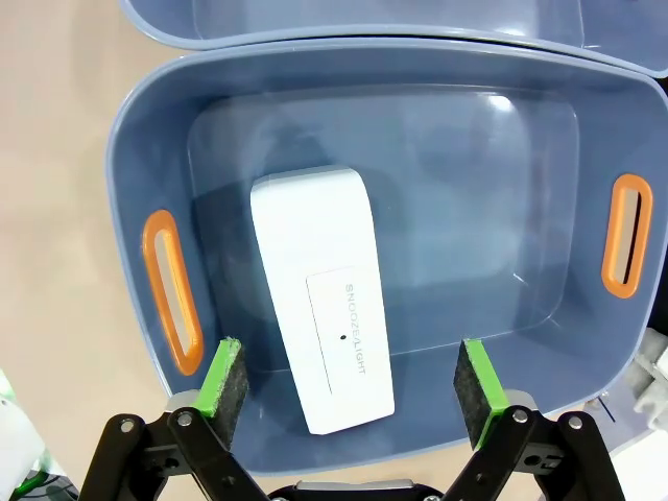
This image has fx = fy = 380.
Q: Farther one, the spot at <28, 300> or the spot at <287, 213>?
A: the spot at <28, 300>
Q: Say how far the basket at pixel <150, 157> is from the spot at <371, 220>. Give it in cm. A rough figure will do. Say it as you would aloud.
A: ten centimetres
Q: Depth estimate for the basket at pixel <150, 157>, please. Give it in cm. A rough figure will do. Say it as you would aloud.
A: fifteen centimetres
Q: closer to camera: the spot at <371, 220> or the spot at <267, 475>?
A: the spot at <371, 220>
